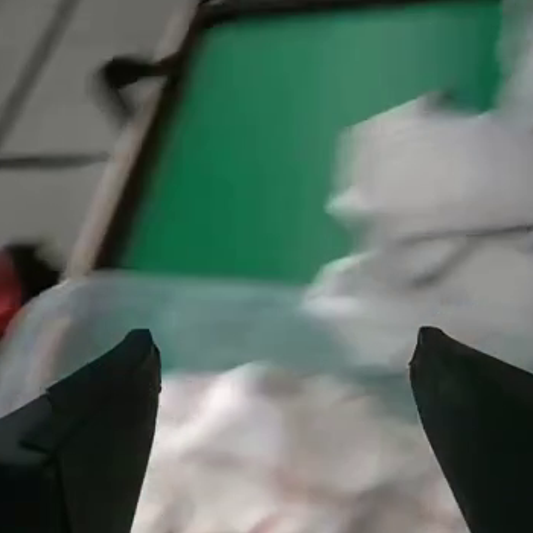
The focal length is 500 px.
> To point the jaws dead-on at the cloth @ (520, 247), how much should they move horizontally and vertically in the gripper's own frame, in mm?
165 millimetres right / 36 millimetres down.
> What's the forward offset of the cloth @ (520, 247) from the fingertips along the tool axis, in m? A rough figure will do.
Approx. 0.20 metres.
